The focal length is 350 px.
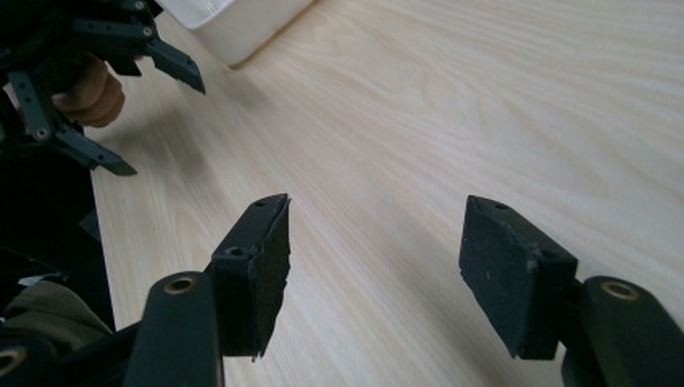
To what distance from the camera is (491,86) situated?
0.19 meters

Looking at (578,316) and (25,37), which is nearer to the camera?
(578,316)

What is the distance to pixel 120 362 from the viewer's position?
6.2cm

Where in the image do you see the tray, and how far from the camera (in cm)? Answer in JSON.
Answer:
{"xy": [234, 28], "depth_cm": 29.2}

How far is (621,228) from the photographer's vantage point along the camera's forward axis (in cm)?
13.3

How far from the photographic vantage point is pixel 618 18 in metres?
0.18

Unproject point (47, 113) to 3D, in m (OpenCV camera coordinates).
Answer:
(-0.175, -0.047, 0.208)

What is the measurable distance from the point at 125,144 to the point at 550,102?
1.196 feet

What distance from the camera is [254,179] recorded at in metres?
0.24

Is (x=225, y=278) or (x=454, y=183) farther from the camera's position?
(x=454, y=183)

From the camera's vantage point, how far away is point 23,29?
0.692 ft

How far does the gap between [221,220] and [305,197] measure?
6.3 cm

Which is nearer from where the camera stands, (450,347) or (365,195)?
(450,347)

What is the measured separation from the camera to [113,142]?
0.36m

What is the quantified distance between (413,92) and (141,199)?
0.23 metres

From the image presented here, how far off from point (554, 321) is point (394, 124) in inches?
6.05

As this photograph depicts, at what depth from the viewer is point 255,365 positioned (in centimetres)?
16.9

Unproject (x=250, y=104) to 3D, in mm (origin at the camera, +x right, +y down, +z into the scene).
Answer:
(-74, -73, 287)
